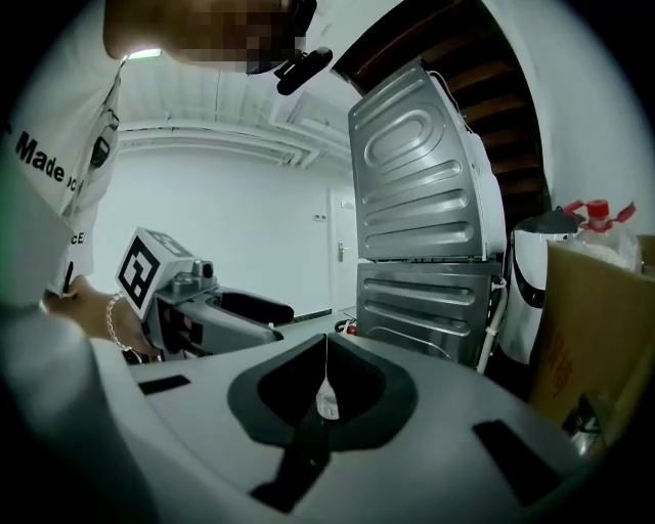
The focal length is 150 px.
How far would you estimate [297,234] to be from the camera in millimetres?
2066

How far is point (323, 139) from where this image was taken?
5.032 ft

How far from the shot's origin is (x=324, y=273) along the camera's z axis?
2.301 m

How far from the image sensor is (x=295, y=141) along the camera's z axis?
1521 millimetres

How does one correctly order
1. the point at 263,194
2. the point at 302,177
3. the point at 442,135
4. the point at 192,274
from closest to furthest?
the point at 192,274 → the point at 442,135 → the point at 263,194 → the point at 302,177

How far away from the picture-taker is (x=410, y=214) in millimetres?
462

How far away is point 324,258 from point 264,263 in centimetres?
87.5

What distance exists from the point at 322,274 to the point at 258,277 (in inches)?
36.05

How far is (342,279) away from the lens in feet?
8.090

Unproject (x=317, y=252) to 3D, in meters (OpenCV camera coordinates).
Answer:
(-0.144, -0.099, 2.234)

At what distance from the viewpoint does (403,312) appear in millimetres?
495

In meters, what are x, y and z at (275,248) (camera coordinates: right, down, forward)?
(-0.658, -0.139, 1.906)

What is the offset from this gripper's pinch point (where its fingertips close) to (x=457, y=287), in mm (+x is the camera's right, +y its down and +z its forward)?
(366, 24, 244)

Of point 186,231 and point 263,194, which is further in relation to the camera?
point 263,194

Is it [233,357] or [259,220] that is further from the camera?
[259,220]

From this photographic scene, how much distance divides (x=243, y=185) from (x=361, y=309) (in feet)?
6.280

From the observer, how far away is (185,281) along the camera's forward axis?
0.122m

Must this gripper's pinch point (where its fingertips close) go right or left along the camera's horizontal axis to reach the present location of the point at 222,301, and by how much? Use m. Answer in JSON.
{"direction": "left", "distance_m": 0.126}

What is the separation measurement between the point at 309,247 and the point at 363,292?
1602 millimetres

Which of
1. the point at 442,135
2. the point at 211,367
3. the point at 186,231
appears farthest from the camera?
the point at 186,231

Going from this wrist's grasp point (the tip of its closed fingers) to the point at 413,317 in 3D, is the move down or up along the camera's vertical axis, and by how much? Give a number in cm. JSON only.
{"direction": "down", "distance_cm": 14.4}

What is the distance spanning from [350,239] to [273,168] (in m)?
1.588

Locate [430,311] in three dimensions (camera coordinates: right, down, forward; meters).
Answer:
(0.317, 0.163, 0.416)

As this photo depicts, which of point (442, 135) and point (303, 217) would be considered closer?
point (442, 135)

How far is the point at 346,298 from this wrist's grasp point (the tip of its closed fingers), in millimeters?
2497

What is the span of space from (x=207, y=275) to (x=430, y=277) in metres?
0.527

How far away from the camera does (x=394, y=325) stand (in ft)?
1.715
